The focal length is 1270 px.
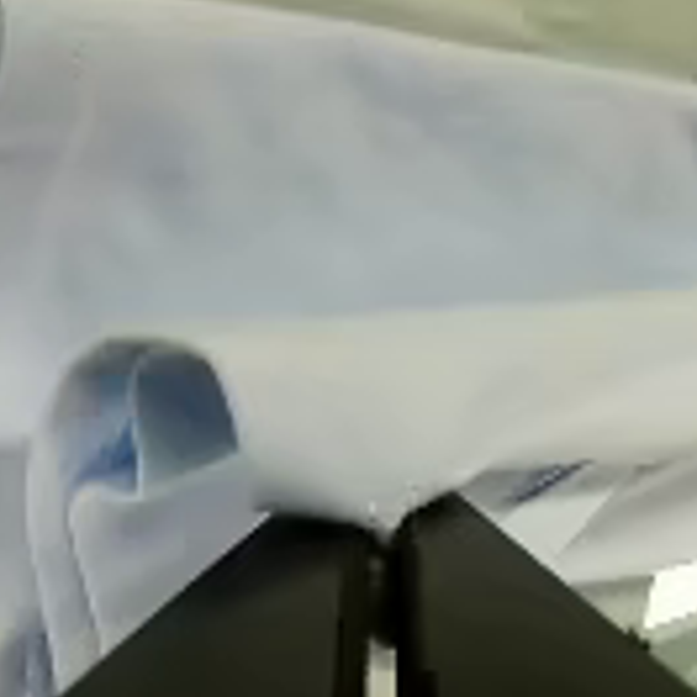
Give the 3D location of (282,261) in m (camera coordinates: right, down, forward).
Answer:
(-0.013, -0.017, 0.251)

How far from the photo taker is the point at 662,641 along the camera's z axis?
0.41m

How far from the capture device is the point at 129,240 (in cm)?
22.6

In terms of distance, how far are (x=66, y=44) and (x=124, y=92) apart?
0.01 meters

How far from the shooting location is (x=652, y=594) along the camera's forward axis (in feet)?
1.30

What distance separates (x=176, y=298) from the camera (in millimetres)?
235

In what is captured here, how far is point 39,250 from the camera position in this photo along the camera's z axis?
21.6 cm

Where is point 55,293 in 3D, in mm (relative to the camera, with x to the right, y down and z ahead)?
(-50, -10, 219)

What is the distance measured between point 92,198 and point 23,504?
0.05 m

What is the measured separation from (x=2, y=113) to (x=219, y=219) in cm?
4.8

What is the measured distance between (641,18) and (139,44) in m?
0.15

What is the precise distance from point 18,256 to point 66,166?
0.056ft

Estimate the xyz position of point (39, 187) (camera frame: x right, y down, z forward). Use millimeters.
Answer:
(-52, -27, 214)

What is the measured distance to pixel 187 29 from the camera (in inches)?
8.87

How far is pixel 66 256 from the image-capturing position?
21.9 centimetres

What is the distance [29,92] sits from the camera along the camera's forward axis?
208mm

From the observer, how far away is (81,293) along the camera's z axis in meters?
0.22
